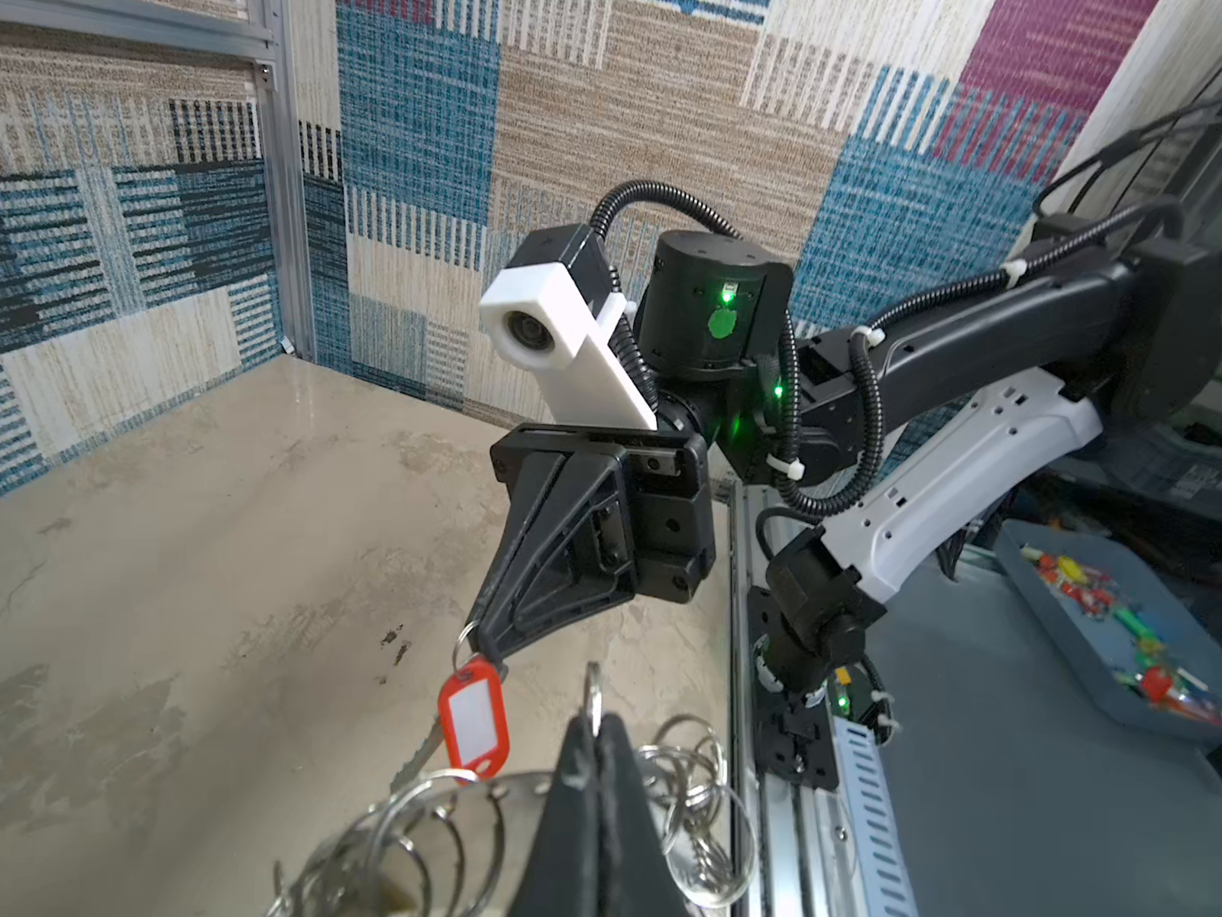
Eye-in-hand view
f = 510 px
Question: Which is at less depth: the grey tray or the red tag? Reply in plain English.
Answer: Depth-wise, of the grey tray and the red tag, the nearer is the red tag.

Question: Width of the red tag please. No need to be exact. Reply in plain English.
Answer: The true width of the red tag is 2 centimeters.

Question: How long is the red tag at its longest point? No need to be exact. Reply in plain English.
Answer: Judging from the image, the red tag is about 4 centimeters long.

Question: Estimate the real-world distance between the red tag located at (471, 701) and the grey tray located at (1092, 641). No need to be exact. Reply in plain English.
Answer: The distance from the red tag located at (471, 701) to the grey tray located at (1092, 641) is 83 centimeters.

